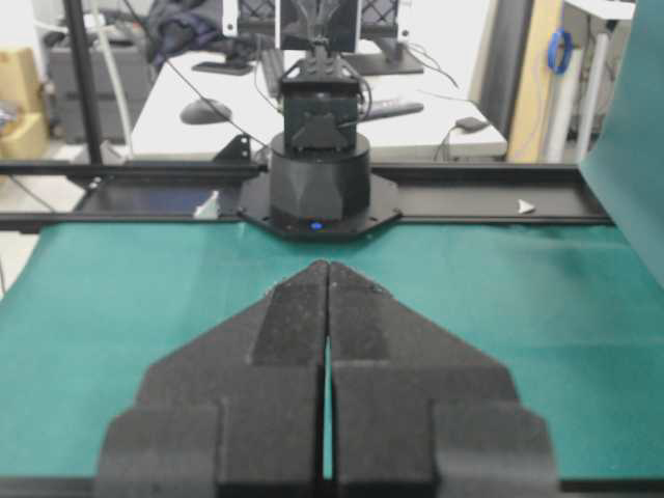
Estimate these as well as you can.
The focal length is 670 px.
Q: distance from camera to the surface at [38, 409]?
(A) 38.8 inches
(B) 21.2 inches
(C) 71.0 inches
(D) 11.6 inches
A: (B) 21.2 inches
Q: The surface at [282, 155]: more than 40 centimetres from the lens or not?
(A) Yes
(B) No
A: (A) Yes
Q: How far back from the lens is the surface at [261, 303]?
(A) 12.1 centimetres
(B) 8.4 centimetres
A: (A) 12.1 centimetres
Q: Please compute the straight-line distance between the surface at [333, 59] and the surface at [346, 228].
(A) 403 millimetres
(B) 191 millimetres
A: (B) 191 millimetres
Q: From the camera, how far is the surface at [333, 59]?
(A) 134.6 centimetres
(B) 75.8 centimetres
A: (B) 75.8 centimetres
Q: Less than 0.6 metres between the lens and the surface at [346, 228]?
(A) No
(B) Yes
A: (A) No
